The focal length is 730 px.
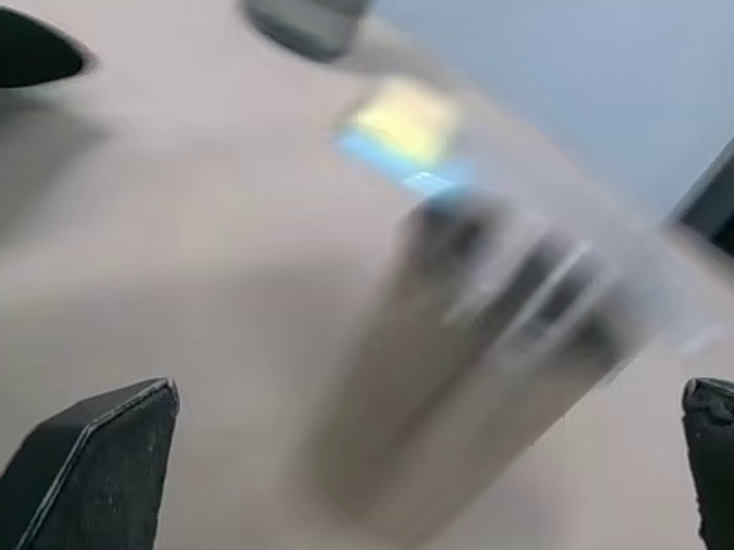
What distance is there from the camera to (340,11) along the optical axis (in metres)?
0.479

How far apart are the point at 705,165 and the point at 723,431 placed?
0.880 metres

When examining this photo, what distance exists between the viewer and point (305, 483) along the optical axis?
19.0 cm

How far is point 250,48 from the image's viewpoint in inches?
20.16

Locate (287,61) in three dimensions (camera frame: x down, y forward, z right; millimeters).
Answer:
(-154, 532, -58)

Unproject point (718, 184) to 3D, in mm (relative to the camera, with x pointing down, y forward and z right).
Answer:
(-109, 890, 424)

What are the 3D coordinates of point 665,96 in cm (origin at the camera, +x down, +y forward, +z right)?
(-21.2, 88.3, 35.5)

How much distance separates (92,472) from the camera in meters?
0.071

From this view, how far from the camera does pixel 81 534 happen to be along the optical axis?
0.220 ft

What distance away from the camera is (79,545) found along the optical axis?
66mm

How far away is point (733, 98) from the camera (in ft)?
2.871

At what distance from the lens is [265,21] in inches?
19.09

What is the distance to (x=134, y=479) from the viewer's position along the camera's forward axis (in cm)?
8.3
